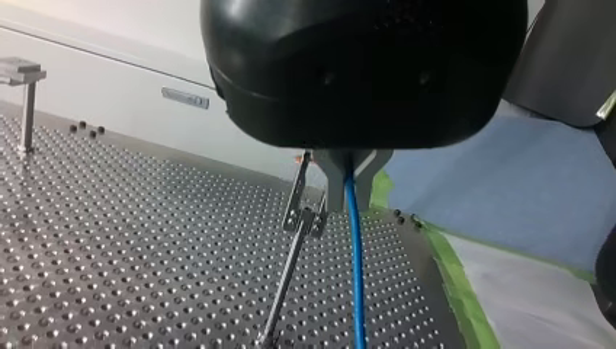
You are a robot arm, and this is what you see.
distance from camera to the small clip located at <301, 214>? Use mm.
I'd say 326 millimetres.
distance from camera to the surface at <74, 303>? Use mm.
I'd say 344 millimetres.
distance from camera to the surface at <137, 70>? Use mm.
I'd say 1114 millimetres.
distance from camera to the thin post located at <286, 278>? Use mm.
I'd say 347 millimetres.
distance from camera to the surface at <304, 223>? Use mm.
I'd say 329 millimetres.
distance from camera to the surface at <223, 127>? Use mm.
I'd say 1163 millimetres.
